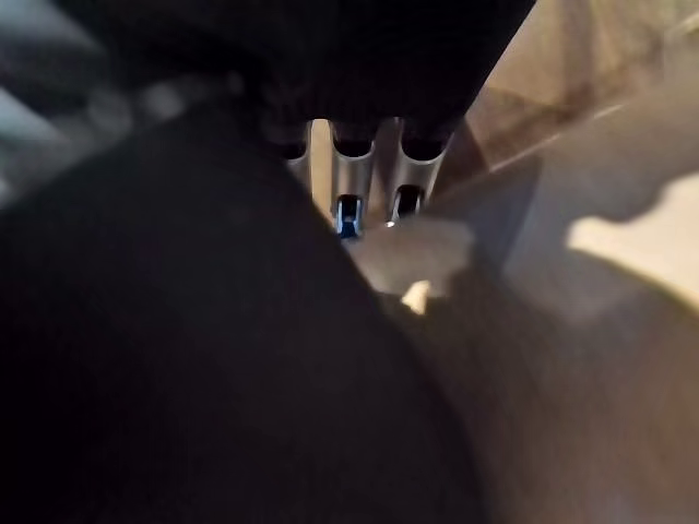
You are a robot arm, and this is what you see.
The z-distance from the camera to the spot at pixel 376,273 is 67 mm.
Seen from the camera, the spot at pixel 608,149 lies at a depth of 79 mm.
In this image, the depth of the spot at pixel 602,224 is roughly 61 mm.
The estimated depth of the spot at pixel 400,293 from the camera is 64 mm.
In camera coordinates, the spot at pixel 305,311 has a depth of 60 mm.
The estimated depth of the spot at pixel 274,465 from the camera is 49 mm.
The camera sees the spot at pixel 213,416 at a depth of 50 mm.
